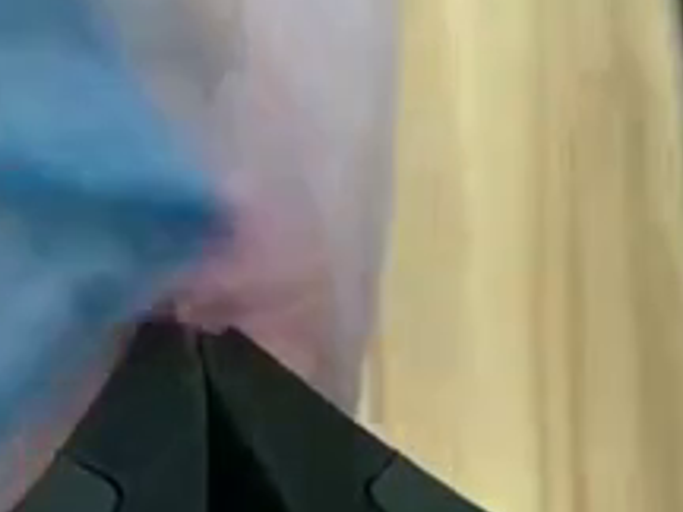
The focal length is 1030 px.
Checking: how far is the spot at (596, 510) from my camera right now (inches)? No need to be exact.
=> 16
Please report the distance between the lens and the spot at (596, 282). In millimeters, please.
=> 424
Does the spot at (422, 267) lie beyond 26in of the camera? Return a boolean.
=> False
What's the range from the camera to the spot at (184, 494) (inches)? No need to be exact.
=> 3
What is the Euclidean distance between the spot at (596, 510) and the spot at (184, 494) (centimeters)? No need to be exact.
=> 36
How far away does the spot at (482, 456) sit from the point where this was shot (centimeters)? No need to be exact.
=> 39
